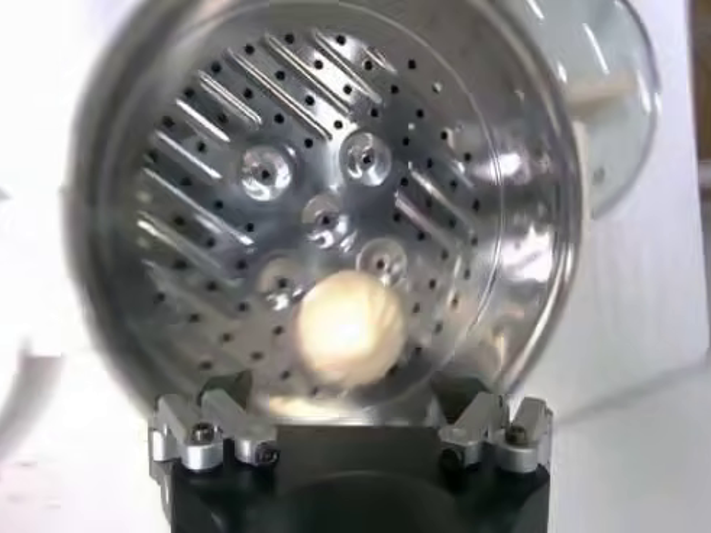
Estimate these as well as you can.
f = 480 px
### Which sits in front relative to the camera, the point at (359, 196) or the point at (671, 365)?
the point at (359, 196)

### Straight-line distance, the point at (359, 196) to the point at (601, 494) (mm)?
around 355 mm

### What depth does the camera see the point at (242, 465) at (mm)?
around 143 mm

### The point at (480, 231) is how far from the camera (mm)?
around 357 mm

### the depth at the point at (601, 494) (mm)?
around 446 mm

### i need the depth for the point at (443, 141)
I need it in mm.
around 352 mm

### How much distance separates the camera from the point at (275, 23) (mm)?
around 307 mm

